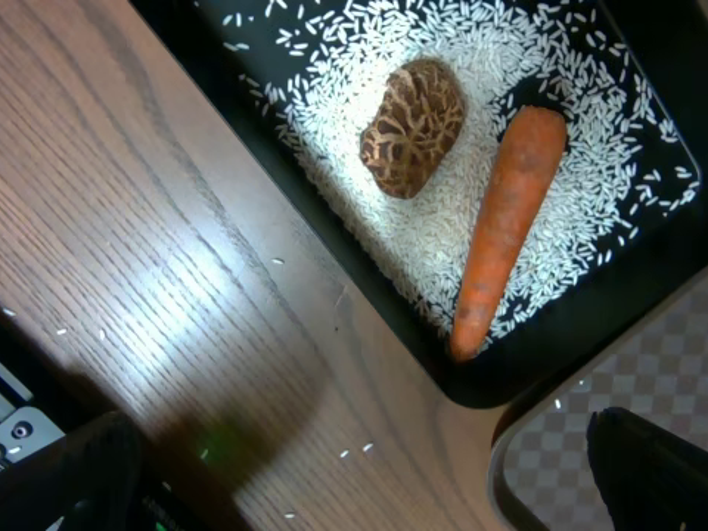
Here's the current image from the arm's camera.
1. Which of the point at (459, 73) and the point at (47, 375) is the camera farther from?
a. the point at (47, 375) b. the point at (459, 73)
a. the point at (47, 375)
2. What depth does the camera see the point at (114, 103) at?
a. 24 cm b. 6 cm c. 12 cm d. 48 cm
a. 24 cm
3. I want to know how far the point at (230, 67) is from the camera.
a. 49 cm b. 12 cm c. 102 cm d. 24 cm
d. 24 cm
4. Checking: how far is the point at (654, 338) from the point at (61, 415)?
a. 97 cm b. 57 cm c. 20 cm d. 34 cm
d. 34 cm
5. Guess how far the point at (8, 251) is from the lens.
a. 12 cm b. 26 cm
b. 26 cm
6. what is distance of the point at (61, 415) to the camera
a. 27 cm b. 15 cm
a. 27 cm
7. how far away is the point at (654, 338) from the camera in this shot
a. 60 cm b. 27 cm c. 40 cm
b. 27 cm
